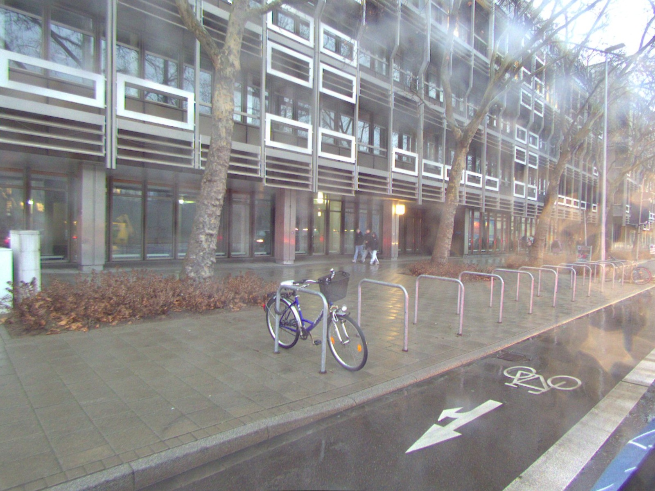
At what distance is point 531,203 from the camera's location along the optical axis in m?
32.1

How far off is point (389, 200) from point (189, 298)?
16.6m

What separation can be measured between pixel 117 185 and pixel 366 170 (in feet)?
34.7

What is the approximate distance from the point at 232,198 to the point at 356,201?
25.5 feet

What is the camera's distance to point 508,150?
3128 cm

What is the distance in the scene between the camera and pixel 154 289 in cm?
745

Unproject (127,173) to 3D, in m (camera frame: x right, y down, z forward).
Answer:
(-7.20, -2.49, 14.38)

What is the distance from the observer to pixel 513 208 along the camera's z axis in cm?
2979

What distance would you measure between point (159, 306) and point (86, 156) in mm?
6874

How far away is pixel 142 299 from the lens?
249 inches

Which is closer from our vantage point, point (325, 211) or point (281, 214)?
point (281, 214)

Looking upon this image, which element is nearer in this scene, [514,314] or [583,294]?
[514,314]

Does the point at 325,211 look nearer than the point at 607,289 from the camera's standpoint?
No

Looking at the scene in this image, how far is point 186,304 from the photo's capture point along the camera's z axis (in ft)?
23.1

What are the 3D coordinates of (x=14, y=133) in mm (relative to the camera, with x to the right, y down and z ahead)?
(-7938, -2745, 10068)

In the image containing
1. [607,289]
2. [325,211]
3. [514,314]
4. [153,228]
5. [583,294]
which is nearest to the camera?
[514,314]

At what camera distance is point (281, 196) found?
17050 mm

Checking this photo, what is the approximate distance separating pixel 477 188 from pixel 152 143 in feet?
65.4

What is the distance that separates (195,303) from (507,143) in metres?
30.2

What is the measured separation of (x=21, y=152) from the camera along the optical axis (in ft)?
33.8

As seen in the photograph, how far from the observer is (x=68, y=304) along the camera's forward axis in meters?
6.18

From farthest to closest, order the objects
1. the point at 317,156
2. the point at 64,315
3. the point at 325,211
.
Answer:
the point at 325,211
the point at 317,156
the point at 64,315

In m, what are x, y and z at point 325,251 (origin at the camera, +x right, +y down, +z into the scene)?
(-0.14, 0.28, 22.51)
